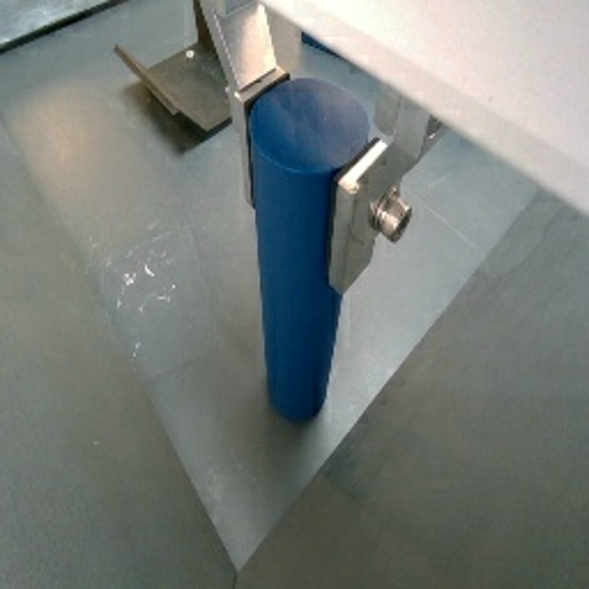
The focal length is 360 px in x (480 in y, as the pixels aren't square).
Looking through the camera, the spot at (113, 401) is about 21cm away.
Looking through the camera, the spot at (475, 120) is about 7cm away.
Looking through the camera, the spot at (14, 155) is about 32cm away.
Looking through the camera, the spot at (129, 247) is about 29cm away.
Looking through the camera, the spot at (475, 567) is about 12cm away.
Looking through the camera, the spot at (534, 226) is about 27cm away.
